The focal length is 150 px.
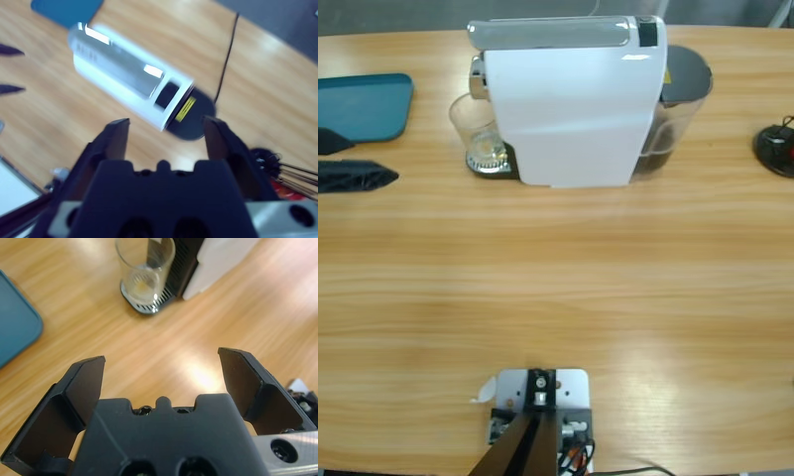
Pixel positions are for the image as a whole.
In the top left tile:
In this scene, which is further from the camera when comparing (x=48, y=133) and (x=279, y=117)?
(x=48, y=133)

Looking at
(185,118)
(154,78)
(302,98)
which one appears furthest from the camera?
(302,98)

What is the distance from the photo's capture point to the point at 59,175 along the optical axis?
447 mm

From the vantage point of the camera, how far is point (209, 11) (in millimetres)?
451

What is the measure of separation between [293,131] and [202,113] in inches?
13.41

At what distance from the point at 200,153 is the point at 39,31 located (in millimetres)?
661

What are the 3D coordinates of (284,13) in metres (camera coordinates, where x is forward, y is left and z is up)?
(1.138, -0.979, 0.908)

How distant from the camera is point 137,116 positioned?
1.478 ft

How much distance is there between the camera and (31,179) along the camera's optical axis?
1.515 feet

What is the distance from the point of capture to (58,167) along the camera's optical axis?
0.457 m

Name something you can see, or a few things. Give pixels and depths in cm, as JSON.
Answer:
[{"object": "blue tray", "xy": [65, 10], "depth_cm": 47.5}, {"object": "white coffee machine", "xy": [126, 82], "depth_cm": 23.3}, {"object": "wooden table", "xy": [258, 84], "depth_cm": 43.3}]

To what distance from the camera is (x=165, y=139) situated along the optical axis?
1.454ft

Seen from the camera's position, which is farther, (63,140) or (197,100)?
(63,140)

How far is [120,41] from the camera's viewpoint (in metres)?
0.245

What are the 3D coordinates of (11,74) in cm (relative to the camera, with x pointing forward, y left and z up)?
(47.8, 50.9, 17.5)

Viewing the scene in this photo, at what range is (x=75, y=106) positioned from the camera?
462 mm

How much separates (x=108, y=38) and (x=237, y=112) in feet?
1.240

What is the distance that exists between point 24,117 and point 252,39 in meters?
0.753
